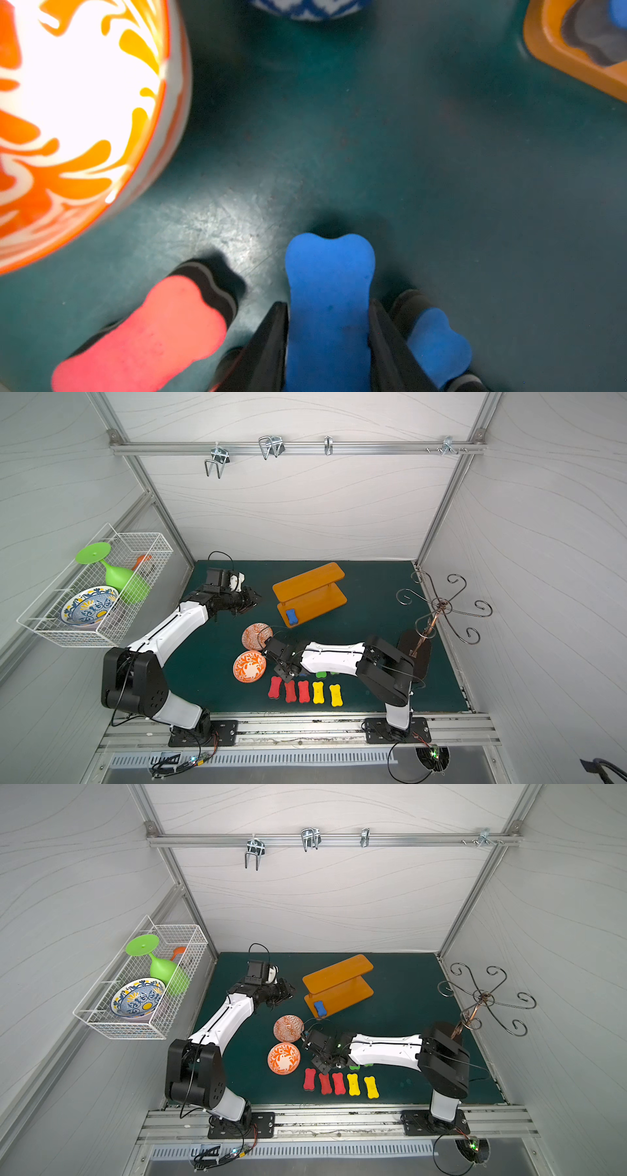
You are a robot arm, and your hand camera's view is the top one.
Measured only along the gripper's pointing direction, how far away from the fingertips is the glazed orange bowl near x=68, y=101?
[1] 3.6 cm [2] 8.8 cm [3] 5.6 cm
[1]
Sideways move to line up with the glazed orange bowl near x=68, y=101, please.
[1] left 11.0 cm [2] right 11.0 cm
[1]
